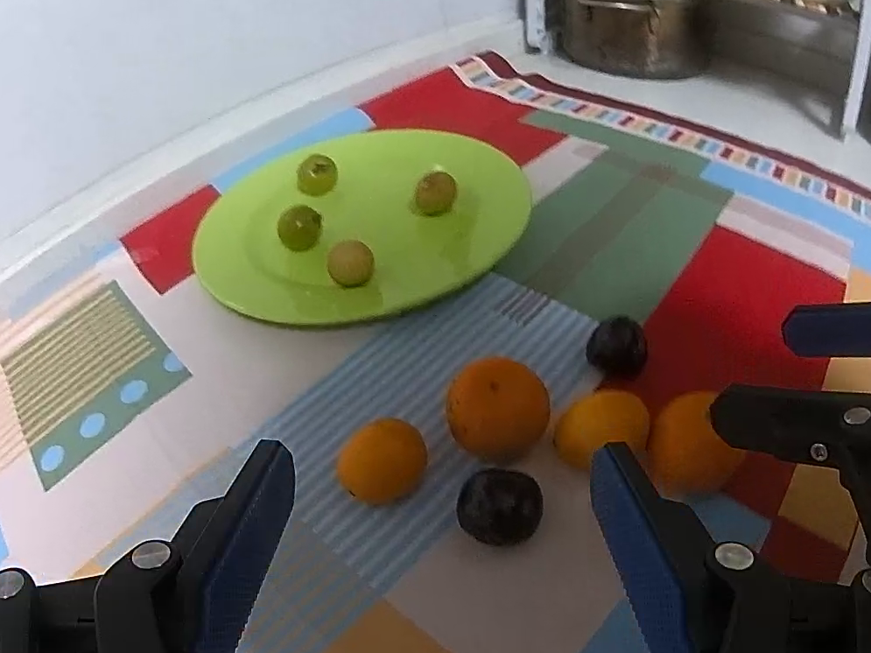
Q1. Held at the same distance in front of a wrist camera, which would block more of the view, the steel pot seen at (x=615, y=27) or the small orange seen at (x=499, y=403)?
A1. The steel pot.

Q2. Suppose the robot's fingers can barely span the small orange seen at (x=499, y=403). Would they span the steel pot seen at (x=615, y=27)?
A2. No.

Q3. Which way, right or left, is the wrong direction to pan the camera to centre the steel pot seen at (x=615, y=27)?
A3. Left.

